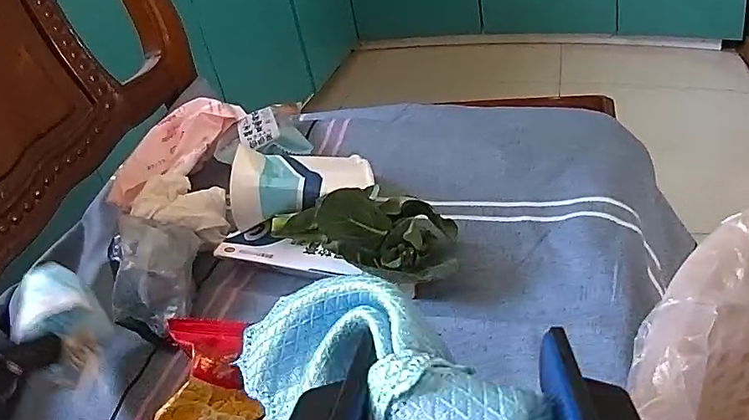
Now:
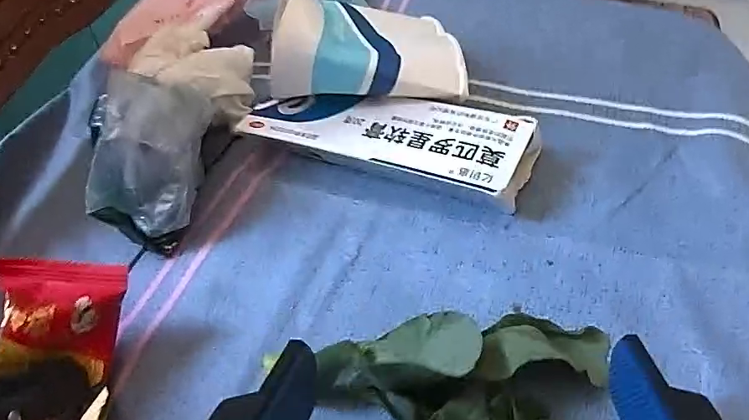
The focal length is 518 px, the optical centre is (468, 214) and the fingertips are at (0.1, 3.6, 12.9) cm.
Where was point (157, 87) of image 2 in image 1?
[156, 227]
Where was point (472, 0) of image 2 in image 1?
[393, 128]
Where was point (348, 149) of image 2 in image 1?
[295, 263]
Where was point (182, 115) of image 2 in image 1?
[176, 247]
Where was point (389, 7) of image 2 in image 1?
[326, 145]
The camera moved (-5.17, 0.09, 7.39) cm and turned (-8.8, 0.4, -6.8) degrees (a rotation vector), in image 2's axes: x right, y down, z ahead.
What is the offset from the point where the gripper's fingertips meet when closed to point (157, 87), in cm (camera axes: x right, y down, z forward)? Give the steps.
In image 1: (156, 227)
Lens distortion: too large to triangulate
Depth by eye ≈ 19.2 cm
Right of the camera ≈ -13.6 cm
Down from the camera ≈ -5.6 cm
From the fingertips = (right, down, depth) - fingertips = (-13.6, -5.6, 19.2) - (0.1, 3.6, 12.9) = (-13.7, -9.2, 6.3) cm
Between the fingers? no
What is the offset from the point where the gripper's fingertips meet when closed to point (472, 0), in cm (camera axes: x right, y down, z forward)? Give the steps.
In image 1: (393, 128)
Lens distortion: small
Without the rotation = (393, 128) rotated by (8.8, -0.4, 6.8) degrees = (402, 34)
Disparity in x = 402 - 472 = -70 px
Pixels from centre = 402 - 468 = -66 px
Depth = (focal length · move right - pixels from centre · move ahead) / disparity = (518 · (-5.17) - (-66) · 7.39) / (-70) = (-2678.06 - (-487.74)) / (-70) = -2190.32 / (-70) = 31.3 cm
Right of the camera ≈ 0.3 cm
Down from the camera ≈ -13.8 cm
From the fingertips = (right, down, depth) - fingertips = (0.3, -13.8, 31.3) - (0.1, 3.6, 12.9) = (0.2, -17.4, 18.4) cm
Between the fingers? no
